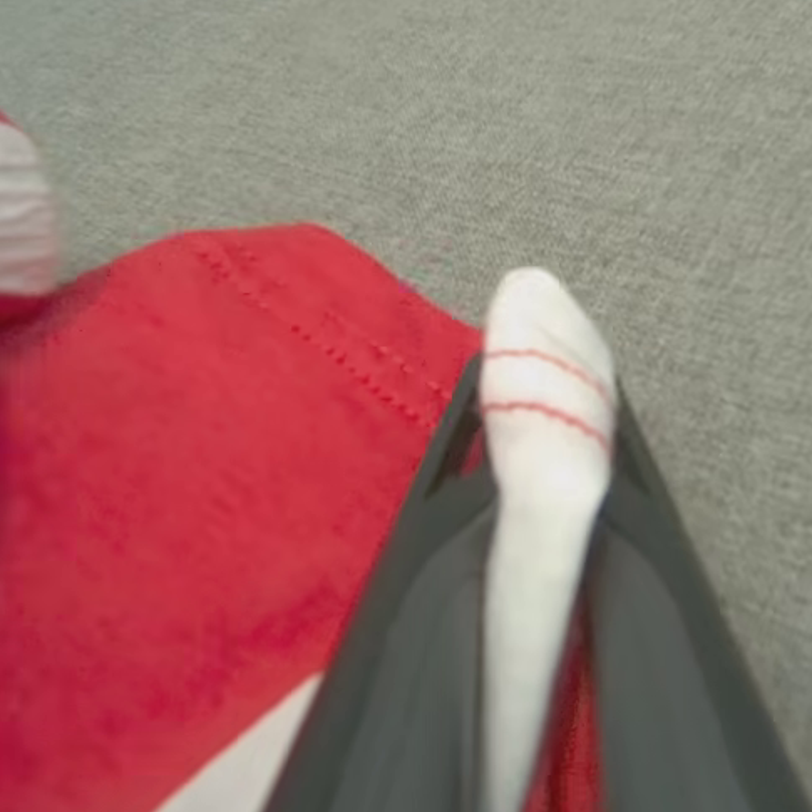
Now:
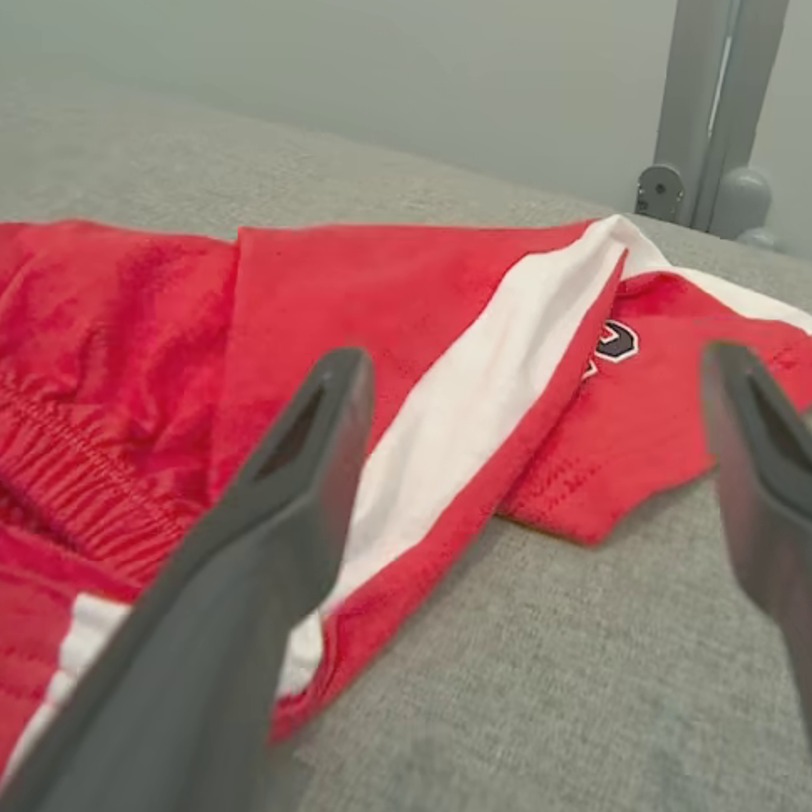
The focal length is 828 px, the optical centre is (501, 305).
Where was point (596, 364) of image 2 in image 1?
moved
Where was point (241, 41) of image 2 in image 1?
out of view
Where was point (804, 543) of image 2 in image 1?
on the gripper
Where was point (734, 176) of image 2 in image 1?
out of view
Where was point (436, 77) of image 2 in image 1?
out of view
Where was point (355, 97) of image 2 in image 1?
out of view
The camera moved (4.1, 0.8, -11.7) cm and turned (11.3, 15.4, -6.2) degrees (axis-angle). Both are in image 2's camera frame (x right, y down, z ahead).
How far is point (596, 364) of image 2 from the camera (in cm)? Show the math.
In image 1: it moved, so can't triangulate
Estimated depth ≈ 22.9 cm
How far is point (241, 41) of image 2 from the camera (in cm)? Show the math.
In image 1: out of view, so can't triangulate
Estimated depth ≈ 67.7 cm
